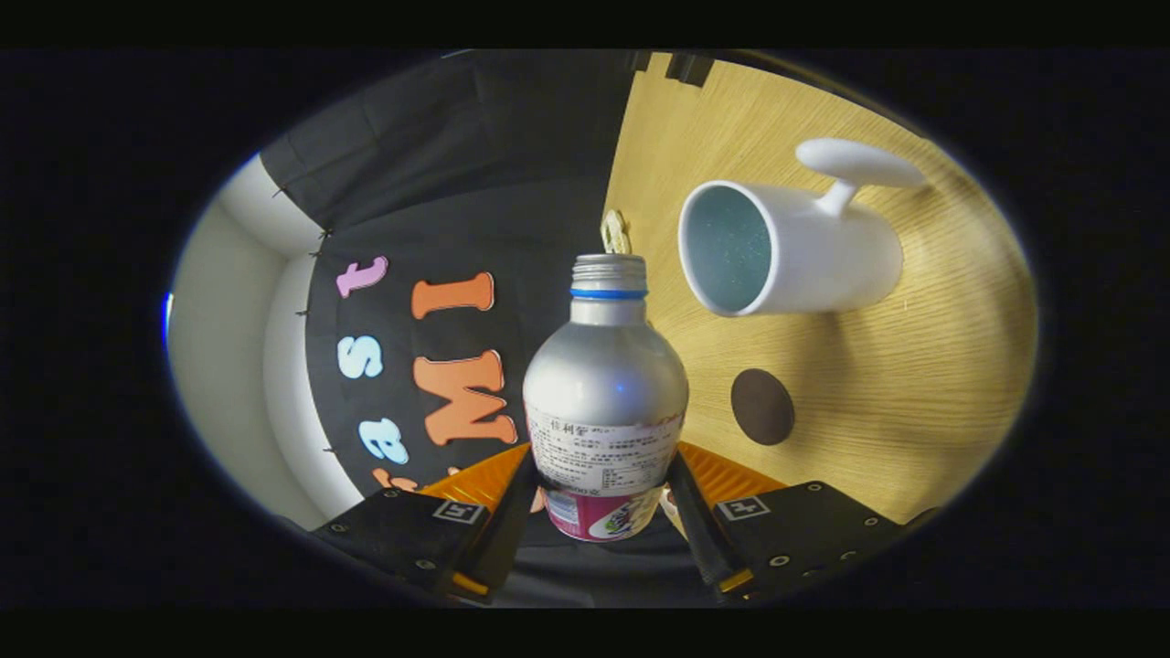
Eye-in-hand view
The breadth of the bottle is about 6 centimeters.
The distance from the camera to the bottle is 9 centimeters.
